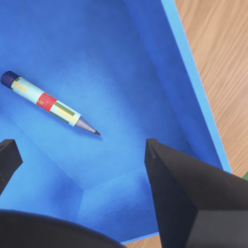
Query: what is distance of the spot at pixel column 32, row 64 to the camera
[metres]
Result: 0.123 metres
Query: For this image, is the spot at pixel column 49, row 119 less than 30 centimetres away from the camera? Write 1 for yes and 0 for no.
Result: 1
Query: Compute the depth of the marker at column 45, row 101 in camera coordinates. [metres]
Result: 0.124 metres
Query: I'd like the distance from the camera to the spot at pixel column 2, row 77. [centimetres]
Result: 11.3 centimetres
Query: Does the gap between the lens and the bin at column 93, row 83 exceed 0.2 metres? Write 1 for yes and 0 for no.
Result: 0
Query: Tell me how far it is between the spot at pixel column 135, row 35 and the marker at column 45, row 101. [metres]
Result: 0.096 metres
